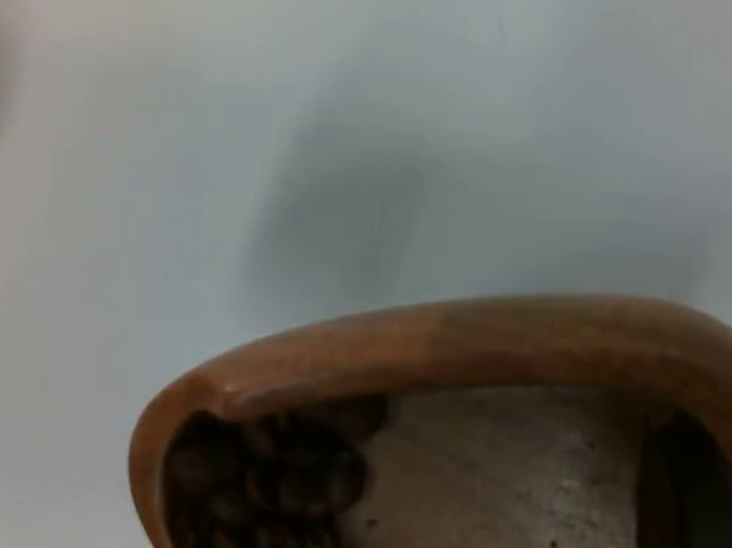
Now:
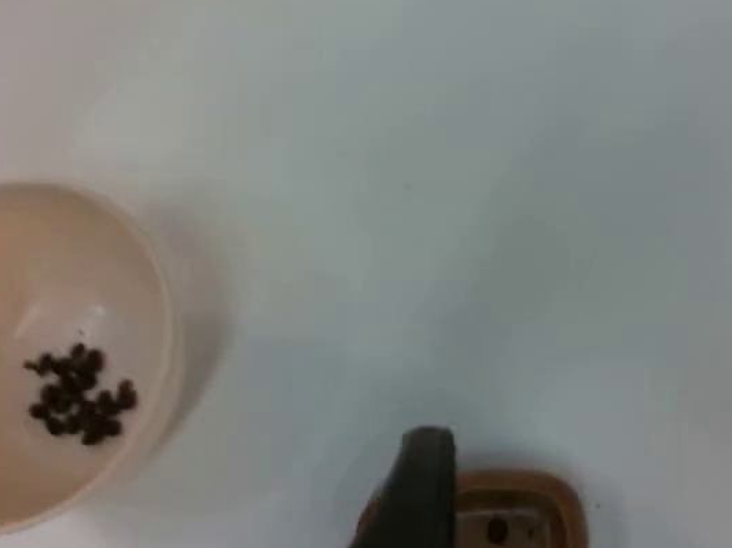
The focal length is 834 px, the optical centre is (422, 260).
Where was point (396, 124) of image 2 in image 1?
out of view
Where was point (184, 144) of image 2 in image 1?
out of view
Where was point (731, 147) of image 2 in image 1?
out of view
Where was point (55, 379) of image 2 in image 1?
out of view
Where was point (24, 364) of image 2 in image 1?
out of view
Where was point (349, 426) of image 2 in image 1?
[200, 248]
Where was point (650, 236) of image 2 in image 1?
out of view
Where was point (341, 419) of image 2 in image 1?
[182, 236]
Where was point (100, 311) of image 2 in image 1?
out of view
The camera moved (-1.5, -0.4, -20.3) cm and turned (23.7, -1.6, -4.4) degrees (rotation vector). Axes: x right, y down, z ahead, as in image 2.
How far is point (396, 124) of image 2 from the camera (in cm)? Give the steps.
Same point in image 1: out of view, so can't triangulate
Depth ≈ 42.9 cm
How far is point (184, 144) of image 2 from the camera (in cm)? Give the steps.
Same point in image 1: out of view, so can't triangulate
Depth ≈ 43.8 cm
